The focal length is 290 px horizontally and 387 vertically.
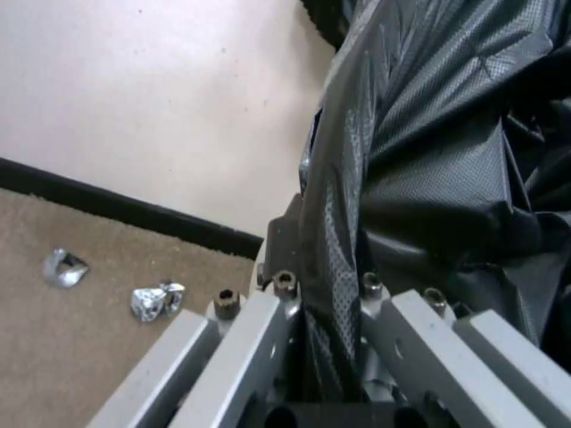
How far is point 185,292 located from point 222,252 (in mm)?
110

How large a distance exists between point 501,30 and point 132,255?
0.60m

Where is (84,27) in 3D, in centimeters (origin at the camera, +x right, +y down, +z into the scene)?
(-27.7, -19.5, 39.3)

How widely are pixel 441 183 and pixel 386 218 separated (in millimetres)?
33

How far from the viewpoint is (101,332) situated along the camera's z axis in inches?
18.89

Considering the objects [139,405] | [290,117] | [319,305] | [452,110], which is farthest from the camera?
[290,117]

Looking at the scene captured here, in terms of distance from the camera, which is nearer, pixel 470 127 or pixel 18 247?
pixel 470 127

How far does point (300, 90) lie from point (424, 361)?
417 millimetres

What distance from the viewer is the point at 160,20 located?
1.281ft

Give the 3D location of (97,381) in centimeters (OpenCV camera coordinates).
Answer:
(-29.0, 19.1, 44.4)

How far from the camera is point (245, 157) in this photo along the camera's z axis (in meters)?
0.52

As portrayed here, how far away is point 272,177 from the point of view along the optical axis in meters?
0.55

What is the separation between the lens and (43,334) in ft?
1.47

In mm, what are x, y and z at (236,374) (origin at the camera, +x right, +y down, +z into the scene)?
(-12, 28, 69)

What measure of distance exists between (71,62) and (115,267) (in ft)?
0.89

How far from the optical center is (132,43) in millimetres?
407

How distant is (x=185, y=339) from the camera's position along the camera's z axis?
0.08 meters

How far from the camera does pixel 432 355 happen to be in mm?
73

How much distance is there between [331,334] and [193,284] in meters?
0.54

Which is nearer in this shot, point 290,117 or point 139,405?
point 139,405

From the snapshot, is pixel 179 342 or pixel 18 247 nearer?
pixel 179 342

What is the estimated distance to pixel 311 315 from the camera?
100mm

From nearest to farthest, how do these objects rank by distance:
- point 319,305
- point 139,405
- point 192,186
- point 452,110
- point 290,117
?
point 139,405, point 319,305, point 452,110, point 290,117, point 192,186
